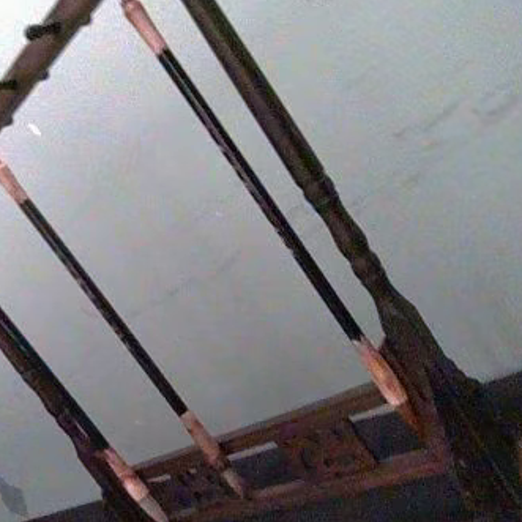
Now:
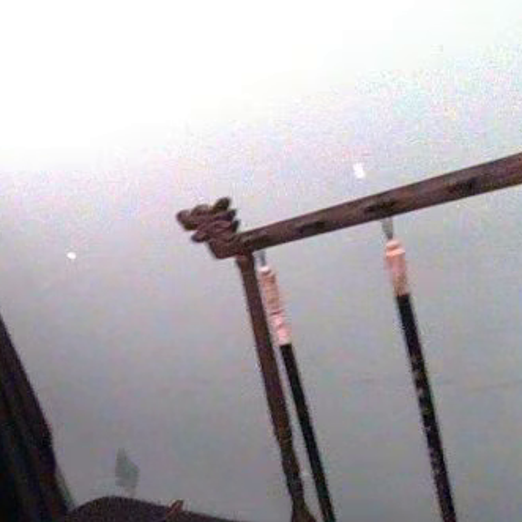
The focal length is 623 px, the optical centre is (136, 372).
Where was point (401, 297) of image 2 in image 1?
[23, 204]
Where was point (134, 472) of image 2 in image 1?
[18, 494]
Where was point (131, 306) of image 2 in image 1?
out of view
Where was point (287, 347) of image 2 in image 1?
out of view
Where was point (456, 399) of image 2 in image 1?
[203, 294]
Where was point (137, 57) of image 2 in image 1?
out of view
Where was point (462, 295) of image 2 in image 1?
[159, 200]
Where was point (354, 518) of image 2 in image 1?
[190, 442]
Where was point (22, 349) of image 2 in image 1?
out of view
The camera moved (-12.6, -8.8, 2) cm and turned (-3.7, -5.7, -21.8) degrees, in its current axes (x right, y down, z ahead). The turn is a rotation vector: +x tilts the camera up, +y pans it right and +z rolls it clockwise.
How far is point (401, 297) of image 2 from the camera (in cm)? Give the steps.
Same point in image 1: (23, 204)
Lens distortion: small
Corrected for the turn = (23, 204) rotated by (3.7, 5.7, 21.8) degrees = (162, 143)
Parallax in x = 162 − 401 = -239 px
Pixels from centre = 162 − 136 = 26 px
Depth = (focal length × move right − pixels from centre × move ahead) ÷ parallax = (623 × (-12.6) − 26 × 2) ÷ (-239) = (-7849.8 − 52) ÷ (-239) = -7901.8 ÷ (-239) = 33.1 cm
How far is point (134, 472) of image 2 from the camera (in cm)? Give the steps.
Same point in image 1: (18, 494)
Lens distortion: small
Corrected for the turn = (18, 494) rotated by (3.7, 5.7, 21.8) degrees = (52, 412)
Parallax in x = 52 − 134 = -82 px
Pixels from centre = 52 − 136 = -84 px
Depth = (focal length × move right − pixels from centre × move ahead) ÷ parallax = (623 × (-12.6) − (-84) × 2) ÷ (-82) = (-7849.8 − (-168)) ÷ (-82) = -7681.8 ÷ (-82) = 93.7 cm
